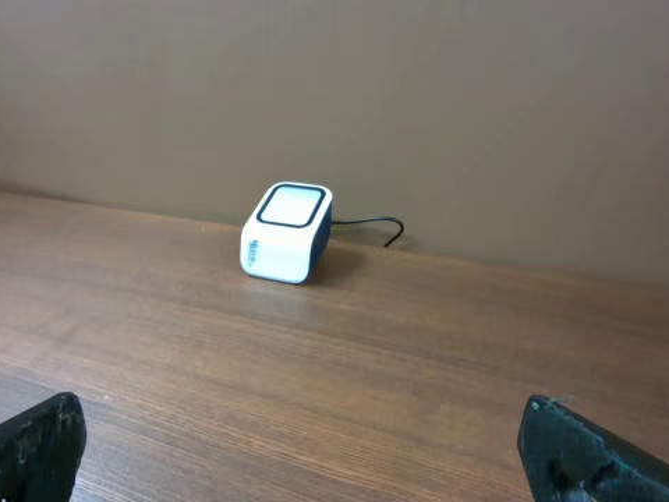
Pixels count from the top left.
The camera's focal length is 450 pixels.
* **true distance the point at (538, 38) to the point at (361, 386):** 42cm
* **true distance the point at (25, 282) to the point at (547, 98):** 65cm
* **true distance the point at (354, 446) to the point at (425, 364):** 12cm
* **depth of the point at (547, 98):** 53cm
